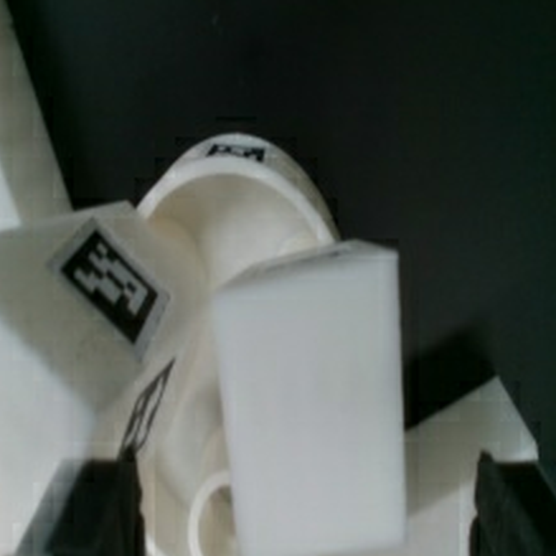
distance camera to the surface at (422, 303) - 17.1 cm
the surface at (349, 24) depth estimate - 15.1 cm
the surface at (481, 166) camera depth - 16.0 cm
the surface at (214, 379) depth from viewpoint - 17.2 cm
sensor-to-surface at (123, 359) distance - 9.7 cm
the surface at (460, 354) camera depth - 17.5 cm
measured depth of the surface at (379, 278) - 7.5 cm
